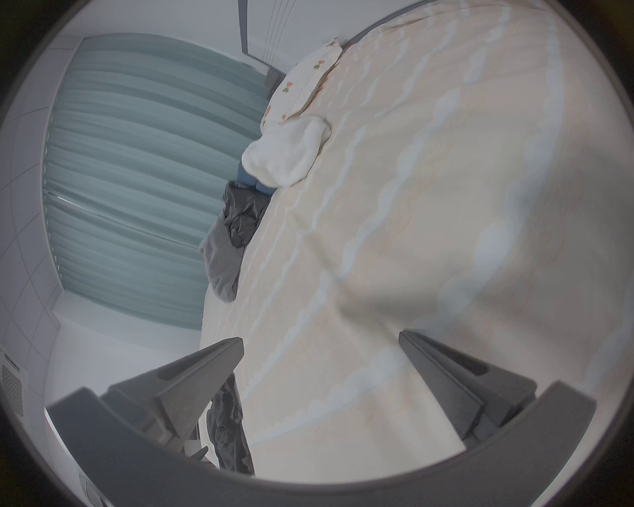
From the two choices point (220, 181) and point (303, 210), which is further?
point (220, 181)

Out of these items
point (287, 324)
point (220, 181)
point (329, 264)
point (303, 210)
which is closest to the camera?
point (329, 264)

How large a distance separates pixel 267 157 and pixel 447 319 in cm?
30.5

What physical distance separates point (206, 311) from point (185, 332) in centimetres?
190.6

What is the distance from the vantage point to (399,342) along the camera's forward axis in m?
0.086

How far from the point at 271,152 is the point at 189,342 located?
118.98 inches

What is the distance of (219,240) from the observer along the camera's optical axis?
41.9cm

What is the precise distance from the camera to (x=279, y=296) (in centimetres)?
21.3

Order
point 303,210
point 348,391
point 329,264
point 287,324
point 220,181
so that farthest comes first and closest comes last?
point 220,181 > point 303,210 > point 287,324 > point 329,264 > point 348,391

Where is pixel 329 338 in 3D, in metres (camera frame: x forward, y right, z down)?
(0.127, 0.010, 0.066)

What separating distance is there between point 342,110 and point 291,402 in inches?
15.42

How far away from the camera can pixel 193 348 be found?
2.035 meters

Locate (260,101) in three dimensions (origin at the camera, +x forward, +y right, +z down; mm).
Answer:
(1041, -446, -1219)

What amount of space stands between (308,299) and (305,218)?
101 millimetres

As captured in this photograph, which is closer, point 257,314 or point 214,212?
point 257,314

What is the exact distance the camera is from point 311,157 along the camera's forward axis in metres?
0.240

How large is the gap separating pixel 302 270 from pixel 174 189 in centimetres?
168.4

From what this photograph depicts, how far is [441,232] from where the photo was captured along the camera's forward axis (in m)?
0.081

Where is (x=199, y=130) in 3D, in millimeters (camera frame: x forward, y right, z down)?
(997, -918, -970)

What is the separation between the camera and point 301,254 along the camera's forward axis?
0.641 ft

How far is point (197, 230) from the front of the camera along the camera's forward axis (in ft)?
4.828

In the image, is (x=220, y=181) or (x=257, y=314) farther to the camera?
(x=220, y=181)

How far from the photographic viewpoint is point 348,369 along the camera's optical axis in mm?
104
